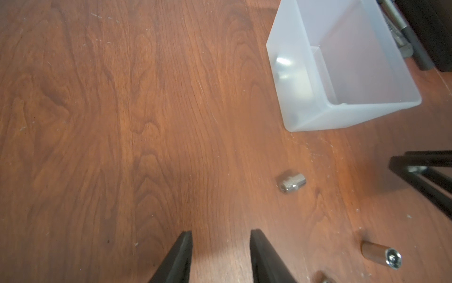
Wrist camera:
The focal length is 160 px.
Q: How far must I translate sideways so my jaws align with the loose socket @ (292, 183)?
A: right by 75 millimetres
